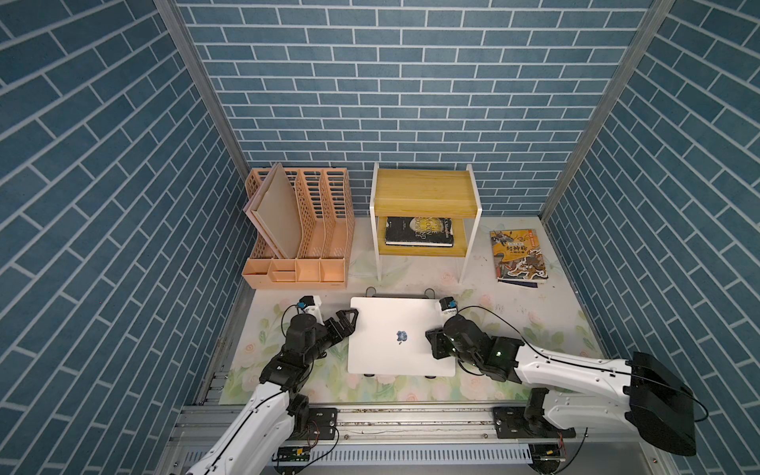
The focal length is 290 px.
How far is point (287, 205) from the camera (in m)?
1.03
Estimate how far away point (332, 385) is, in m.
0.81
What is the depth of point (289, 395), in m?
0.58
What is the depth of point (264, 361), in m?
0.86
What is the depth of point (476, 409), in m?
0.79
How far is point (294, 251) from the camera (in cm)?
101.5
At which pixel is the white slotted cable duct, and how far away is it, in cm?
(481, 453), 71.4 cm
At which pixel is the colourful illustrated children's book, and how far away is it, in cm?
(518, 255), 108.6 cm
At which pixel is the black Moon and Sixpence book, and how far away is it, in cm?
(419, 232), 94.1 cm
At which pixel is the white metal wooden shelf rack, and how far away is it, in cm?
(395, 192), 83.6 cm
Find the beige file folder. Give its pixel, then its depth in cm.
(278, 213), 101.2 cm
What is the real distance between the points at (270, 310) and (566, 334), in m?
0.95
